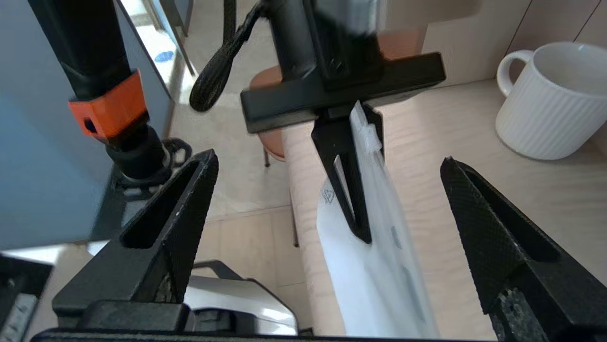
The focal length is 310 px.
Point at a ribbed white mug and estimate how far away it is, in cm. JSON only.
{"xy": [550, 99], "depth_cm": 29.9}
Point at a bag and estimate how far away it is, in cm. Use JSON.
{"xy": [374, 270], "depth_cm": 16.5}
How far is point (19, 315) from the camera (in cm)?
21.1
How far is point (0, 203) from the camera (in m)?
0.93
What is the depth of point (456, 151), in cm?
37.1
